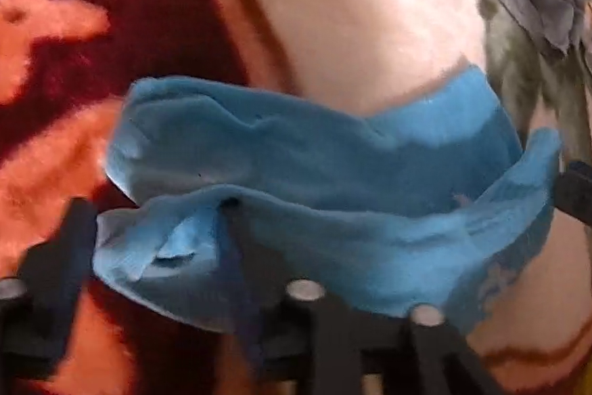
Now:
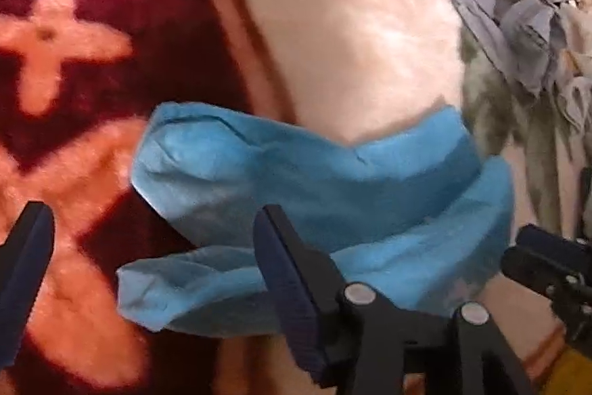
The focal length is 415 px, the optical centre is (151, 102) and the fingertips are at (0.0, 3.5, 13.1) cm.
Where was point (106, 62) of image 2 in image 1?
[79, 40]
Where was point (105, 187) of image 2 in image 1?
[80, 178]
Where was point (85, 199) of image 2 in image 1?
[58, 194]
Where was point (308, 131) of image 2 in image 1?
[312, 102]
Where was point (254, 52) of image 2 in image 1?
[246, 17]
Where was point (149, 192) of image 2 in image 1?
[126, 182]
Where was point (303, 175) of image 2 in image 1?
[308, 153]
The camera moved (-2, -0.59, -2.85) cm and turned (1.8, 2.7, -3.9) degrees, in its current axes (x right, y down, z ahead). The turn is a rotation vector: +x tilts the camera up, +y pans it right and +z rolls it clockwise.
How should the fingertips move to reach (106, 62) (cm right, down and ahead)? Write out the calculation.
In image 1: (79, 40)
Lens distortion: small
Corrected for the turn = (79, 40) rotated by (-1.8, -2.7, 3.9) degrees = (63, 47)
Parallax in x = 63 - 106 = -43 px
Pixels from centre = 63 - 151 = -88 px
Depth = (focal length * move right - pixels from centre * move ahead) / parallax = (415 * (-2) - (-88) * (-2.85)) / (-43) = (-830 - 250.8) / (-43) = -1080.8 / (-43) = 25.1 cm
Right of the camera = (x - centre x) * depth / focal length = (106 - 151) * 25.1 / 415 = -2.7 cm
Down from the camera = (y - centre y) * depth / focal length = (62 - 102) * 25.1 / 415 = -2.4 cm
From the fingertips = (right, down, depth) - fingertips = (-2.7, -2.4, 25.1) - (0.0, 3.5, 13.1) = (-2.7, -5.9, 12.0) cm
Between the fingers? no
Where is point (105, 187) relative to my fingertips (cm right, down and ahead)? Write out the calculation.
In image 1: (80, 178)
Lens distortion: small
Corrected for the turn = (80, 178) rotated by (-1.8, -2.7, 3.9) degrees = (54, 187)
Parallax in x = 54 - 105 = -51 px
Pixels from centre = 54 - 151 = -97 px
Depth = (focal length * move right - pixels from centre * move ahead) / parallax = (415 * (-2) - (-97) * (-2.85)) / (-51) = (-830 - 276.45) / (-51) = -1106.45 / (-51) = 21.7 cm
Right of the camera: about -2.5 cm
Down from the camera: about 4.6 cm
From the fingertips = (right, down, depth) - fingertips = (-2.5, 4.6, 21.7) - (0.0, 3.5, 13.1) = (-2.5, 1.1, 8.6) cm
Between the fingers? no
